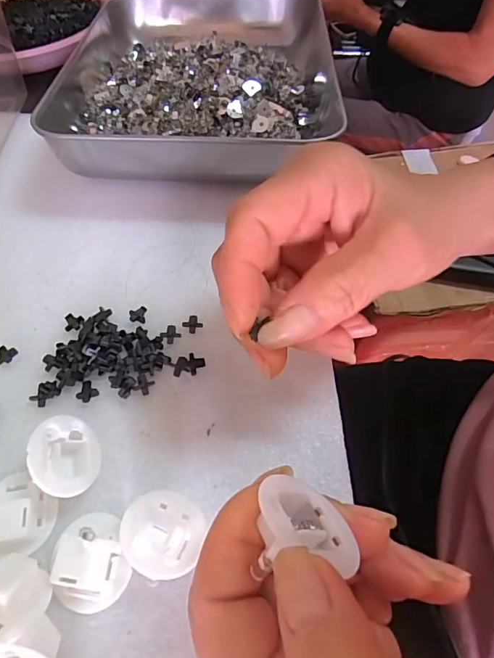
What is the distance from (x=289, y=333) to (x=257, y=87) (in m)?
0.23

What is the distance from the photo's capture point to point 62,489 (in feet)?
0.59

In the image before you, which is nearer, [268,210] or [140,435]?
[268,210]

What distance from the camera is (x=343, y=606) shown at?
0.12 metres

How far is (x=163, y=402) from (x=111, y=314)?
59 mm

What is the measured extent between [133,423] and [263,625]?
104 millimetres

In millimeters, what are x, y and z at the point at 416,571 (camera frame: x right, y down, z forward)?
(51, 73, 155)

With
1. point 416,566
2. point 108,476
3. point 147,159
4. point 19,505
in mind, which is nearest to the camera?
point 416,566

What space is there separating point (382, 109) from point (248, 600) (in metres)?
0.95

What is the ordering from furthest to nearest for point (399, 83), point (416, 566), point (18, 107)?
point (399, 83) → point (18, 107) → point (416, 566)

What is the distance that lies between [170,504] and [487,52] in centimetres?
81.2

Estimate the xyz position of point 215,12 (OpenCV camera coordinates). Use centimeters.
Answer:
(-3.2, -31.0, 37.9)

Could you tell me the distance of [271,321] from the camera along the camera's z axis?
6.47 inches

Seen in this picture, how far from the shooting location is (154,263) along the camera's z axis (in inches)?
10.09

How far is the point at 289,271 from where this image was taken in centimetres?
19.0

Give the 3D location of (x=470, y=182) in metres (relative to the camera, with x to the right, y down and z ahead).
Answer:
(0.104, -0.071, 0.207)

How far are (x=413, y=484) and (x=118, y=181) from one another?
1.022ft

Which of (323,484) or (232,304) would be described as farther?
(323,484)

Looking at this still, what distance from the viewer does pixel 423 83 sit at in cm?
81.7

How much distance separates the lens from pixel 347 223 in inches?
6.67

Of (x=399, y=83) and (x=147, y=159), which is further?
(x=399, y=83)

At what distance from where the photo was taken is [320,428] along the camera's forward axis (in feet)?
0.71

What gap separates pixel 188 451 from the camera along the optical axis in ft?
0.69
